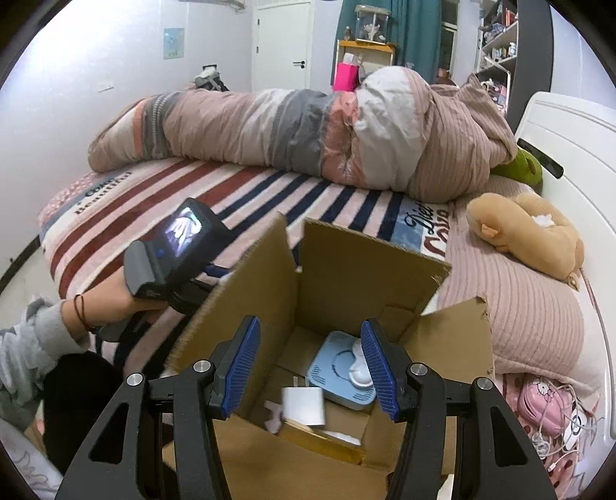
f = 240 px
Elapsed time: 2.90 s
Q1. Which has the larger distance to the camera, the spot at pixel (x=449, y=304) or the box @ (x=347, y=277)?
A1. spot at pixel (x=449, y=304)

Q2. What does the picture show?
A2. A gripper reaches over an open cardboard box with a few small items inside, in front of a bed with a striped cover.

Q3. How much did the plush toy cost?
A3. The photo can't show what the plush toy cost.

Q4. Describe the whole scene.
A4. A gripper with blue-padded fingers is held over an open cardboard box containing a white cube-like item and a rounded blue item. Behind it is a bed with a striped cover, a rolled-up comforter and a tan plush toy. On the left, a person's hand holds a dark device, and a white door and shelves are visible in the background.

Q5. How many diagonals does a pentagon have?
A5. A pentagon has five diagonals.

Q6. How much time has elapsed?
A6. 2.90 s

